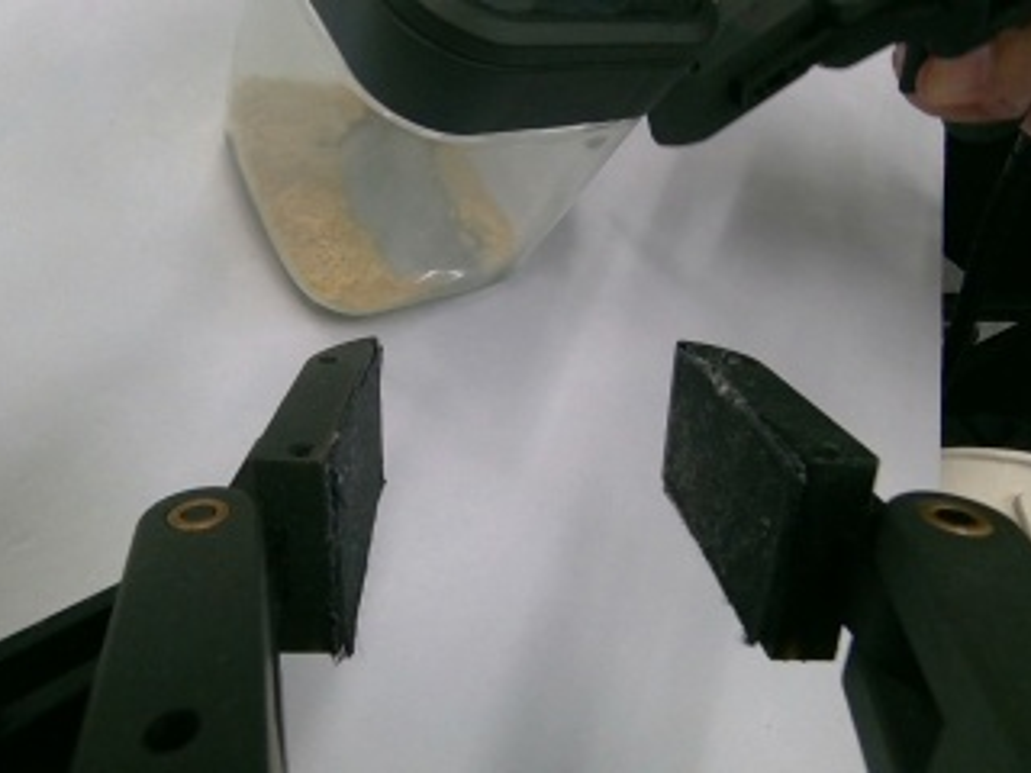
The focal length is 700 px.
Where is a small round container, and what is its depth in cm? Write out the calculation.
Pixel: (407, 210)
Edges: (229, 122), (541, 236)
Apparent size = sqrt((541 - 229)^2 + (236 - 122)^2) = 332 px
Real size: about 8.8 cm
Distance = focal length * real size / apparent size = 700 * 8.8 / 332 = 18.6 cm
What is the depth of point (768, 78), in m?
0.168
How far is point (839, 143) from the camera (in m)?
0.310
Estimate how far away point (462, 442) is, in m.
0.175
